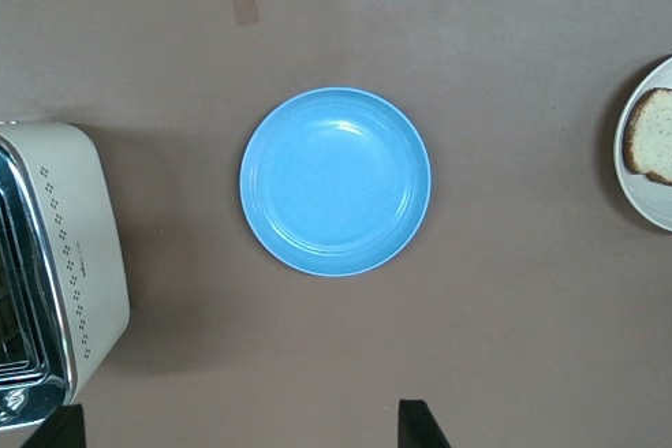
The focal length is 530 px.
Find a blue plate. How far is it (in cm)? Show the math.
Position in the image: (336, 174)
Opposite edges: (241, 181), (430, 181)
Size in pixels = 430 - 241 = 189 px
Physical size ≈ 19.9 cm
Depth = focal length · physical size / size in pixels = 530 · 19.9 / 189 = 55.8 cm
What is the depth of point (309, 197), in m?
0.57
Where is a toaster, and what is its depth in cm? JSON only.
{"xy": [8, 197], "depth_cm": 39.4}
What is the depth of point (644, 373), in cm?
61.5
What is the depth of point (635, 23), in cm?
54.5
